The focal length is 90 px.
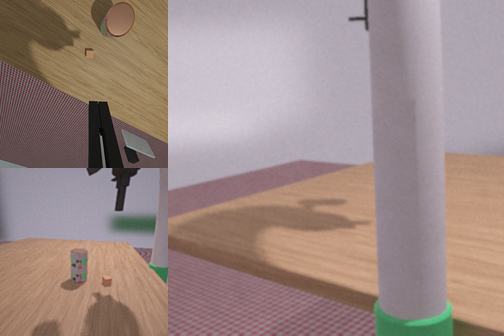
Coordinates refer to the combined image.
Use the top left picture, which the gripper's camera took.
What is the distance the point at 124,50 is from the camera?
13.35 inches

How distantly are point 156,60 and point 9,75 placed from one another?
1833mm

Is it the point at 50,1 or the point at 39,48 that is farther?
the point at 39,48

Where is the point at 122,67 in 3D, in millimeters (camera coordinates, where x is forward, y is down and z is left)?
(368, -71, -164)

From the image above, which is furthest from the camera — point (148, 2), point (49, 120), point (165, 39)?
point (49, 120)

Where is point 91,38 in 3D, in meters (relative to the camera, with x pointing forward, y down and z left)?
(0.327, -0.170, -0.029)

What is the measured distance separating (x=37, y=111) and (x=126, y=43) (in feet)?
6.318

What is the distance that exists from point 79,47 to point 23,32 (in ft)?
0.704

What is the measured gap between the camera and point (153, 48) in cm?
32.9

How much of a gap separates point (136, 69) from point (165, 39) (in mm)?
133

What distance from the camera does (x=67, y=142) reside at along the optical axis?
2.189 m

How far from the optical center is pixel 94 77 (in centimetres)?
39.8

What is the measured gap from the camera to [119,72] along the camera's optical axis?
0.379 m

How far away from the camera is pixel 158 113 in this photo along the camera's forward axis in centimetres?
46.8

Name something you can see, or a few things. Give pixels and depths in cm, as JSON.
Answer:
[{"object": "block", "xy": [89, 54], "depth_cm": 32.8}, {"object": "can", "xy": [118, 20], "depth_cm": 19.9}]

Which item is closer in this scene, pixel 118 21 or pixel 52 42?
pixel 118 21

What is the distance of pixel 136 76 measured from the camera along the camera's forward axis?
1.258 ft

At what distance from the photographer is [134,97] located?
17.06 inches
